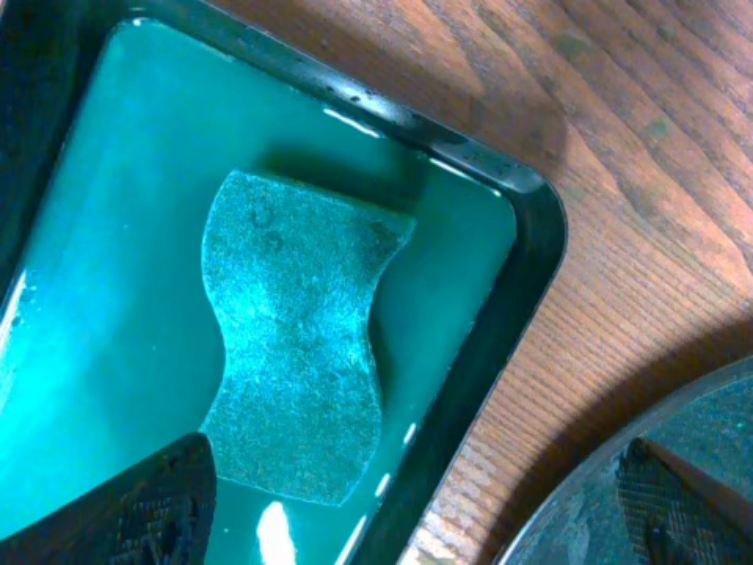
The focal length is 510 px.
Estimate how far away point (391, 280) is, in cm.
20.6
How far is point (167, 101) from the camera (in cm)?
19.0
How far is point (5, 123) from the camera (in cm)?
16.3
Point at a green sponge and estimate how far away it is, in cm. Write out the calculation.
Pixel: (300, 245)
Edge pixels: (266, 490), (315, 189)
Size in the image = √((315 - 266)² + (490 - 189)²) = 305 px
Physical size ≈ 11.3 cm
Depth = focal length × physical size / size in the image = 510 × 11.3 / 305 = 18.9 cm
